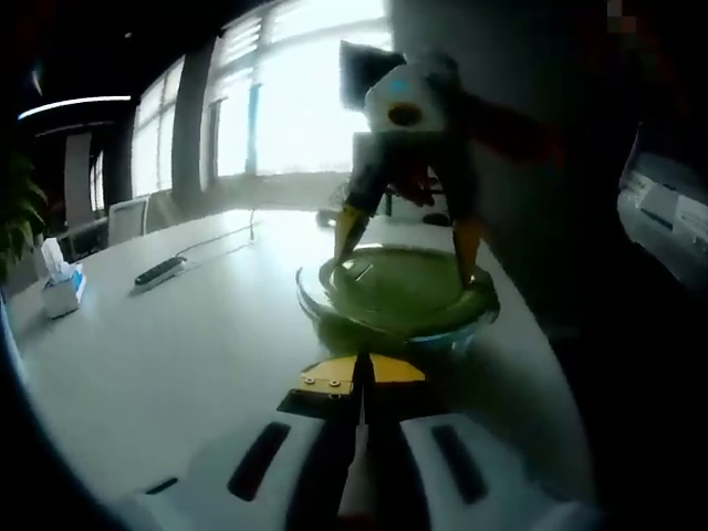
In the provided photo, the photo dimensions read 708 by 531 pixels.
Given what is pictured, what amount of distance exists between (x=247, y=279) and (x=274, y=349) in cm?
18.2

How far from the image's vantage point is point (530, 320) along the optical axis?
0.799 feet

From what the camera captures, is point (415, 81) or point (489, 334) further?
point (489, 334)

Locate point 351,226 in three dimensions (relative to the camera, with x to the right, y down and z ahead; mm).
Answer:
(-9, -28, 222)

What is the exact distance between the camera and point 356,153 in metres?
1.02

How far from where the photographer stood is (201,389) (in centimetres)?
13.7

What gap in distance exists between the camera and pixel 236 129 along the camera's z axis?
64.16 inches

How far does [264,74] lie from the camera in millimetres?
1369

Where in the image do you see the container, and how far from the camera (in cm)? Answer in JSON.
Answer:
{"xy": [396, 315], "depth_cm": 14.7}

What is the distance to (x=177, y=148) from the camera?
176.1 centimetres

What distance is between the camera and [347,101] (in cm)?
77.1

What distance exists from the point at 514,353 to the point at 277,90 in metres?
2.01

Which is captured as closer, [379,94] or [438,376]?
[379,94]

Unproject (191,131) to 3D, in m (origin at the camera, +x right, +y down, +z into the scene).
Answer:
(-1.689, -1.252, 1.644)

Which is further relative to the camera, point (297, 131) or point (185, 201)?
point (185, 201)

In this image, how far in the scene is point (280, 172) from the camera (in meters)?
1.62

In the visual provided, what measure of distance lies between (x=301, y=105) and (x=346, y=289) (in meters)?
1.70

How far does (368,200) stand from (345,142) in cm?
138.8
